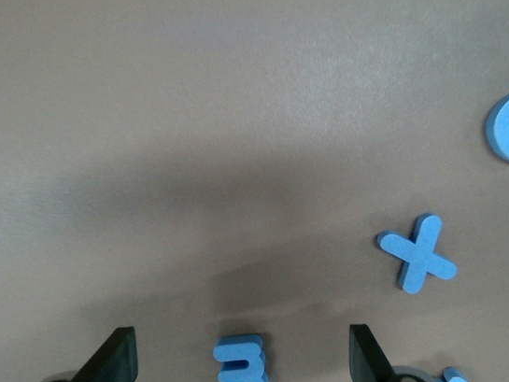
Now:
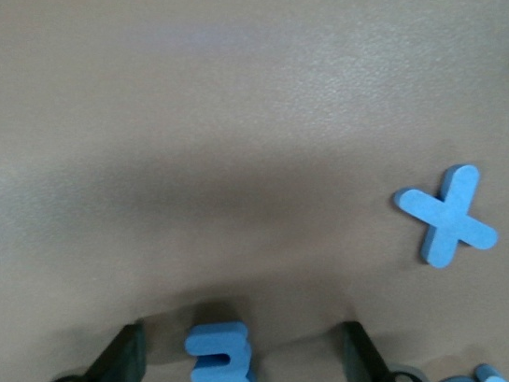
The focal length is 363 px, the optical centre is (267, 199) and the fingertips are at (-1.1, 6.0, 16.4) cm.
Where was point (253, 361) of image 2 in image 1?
[267, 365]
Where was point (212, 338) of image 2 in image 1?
[234, 348]
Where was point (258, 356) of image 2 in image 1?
[271, 361]
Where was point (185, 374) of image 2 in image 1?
[213, 375]
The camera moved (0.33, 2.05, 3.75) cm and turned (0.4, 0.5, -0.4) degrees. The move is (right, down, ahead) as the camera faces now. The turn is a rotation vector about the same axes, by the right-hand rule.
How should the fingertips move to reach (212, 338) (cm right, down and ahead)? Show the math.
Match in image 1: (234, 348)
Lens distortion: small
Without the rotation = (234, 348) rotated by (-0.4, -0.5, 0.4) degrees = (230, 351)
Shift in x = 230 − 212 = 18 px
Pixels from centre = 230 − 267 = -37 px
Depth = (focal length × move right − pixels from centre × move ahead) ÷ shift = (363 × 0.33 − (-37) × 3.75) ÷ 18 = (119.79 − (-138.75)) ÷ 18 = 258.54 ÷ 18 = 14.4 cm
Right of the camera = (x − centre x) × depth ÷ focal length = (212 − 267) × 14.4 ÷ 363 = -2.2 cm
Down from the camera = (y − centre y) × depth ÷ focal length = (338 − 199) × 14.4 ÷ 363 = 5.5 cm
From the fingertips = (right, down, depth) − fingertips = (-2.2, 5.5, 14.4) − (-1.1, 6.0, 16.4) = (-1.1, -0.5, -2.0) cm
Between the fingers? yes
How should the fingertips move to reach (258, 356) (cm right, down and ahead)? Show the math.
Match in image 1: (271, 361)
Lens distortion: small
Without the rotation = (271, 361) rotated by (-0.4, -0.5, 0.4) degrees = (267, 364)
Shift in x = 267 − 258 = 9 px, too small to triangulate
Estimated depth ≈ 14.5 cm
Right of the camera = (x − centre x) × depth ÷ focal length = (258 − 267) × 14.5 ÷ 363 = -0.4 cm
Down from the camera = (y − centre y) × depth ÷ focal length = (356 − 199) × 14.5 ÷ 363 = 6.3 cm
From the fingertips = (right, down, depth) − fingertips = (-0.4, 6.3, 14.5) − (-1.1, 6.0, 16.4) = (0.7, 0.3, -1.9) cm
Between the fingers? yes
